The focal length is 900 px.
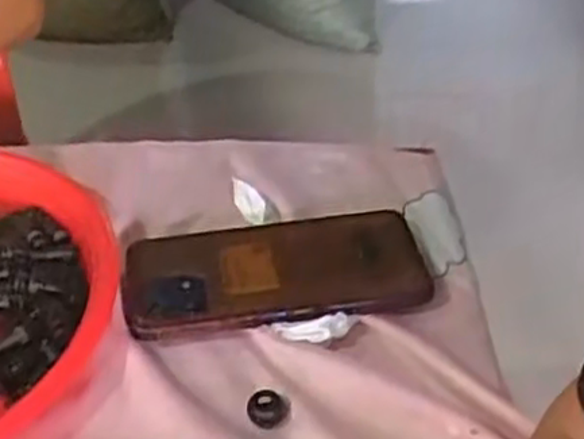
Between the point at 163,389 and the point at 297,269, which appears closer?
the point at 163,389

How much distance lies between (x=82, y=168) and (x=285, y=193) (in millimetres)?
134

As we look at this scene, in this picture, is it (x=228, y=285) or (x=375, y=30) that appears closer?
(x=228, y=285)

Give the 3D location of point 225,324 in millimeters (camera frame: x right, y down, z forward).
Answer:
(-35, 56, 473)

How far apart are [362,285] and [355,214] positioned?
6.2cm

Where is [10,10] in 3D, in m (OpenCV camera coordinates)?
(-0.240, -0.178, 0.755)

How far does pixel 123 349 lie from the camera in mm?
460

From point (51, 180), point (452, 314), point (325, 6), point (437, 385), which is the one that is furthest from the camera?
point (325, 6)

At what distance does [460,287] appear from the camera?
0.503 m

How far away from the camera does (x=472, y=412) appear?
42.5cm

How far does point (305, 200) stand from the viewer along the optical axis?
548mm

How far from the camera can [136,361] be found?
456 mm

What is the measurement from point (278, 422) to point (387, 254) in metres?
0.122

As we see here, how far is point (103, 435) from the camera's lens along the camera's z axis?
0.425 metres

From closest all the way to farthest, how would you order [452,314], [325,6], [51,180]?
[452,314]
[51,180]
[325,6]

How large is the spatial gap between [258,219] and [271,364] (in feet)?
0.362

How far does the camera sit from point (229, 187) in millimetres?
566

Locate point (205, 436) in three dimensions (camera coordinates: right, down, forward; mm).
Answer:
(-41, 102, 422)

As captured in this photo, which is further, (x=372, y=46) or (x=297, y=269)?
(x=372, y=46)

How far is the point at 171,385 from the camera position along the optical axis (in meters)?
0.446

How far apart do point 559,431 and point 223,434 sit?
0.155 meters

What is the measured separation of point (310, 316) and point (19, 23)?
458 mm

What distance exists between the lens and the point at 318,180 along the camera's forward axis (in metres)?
0.575
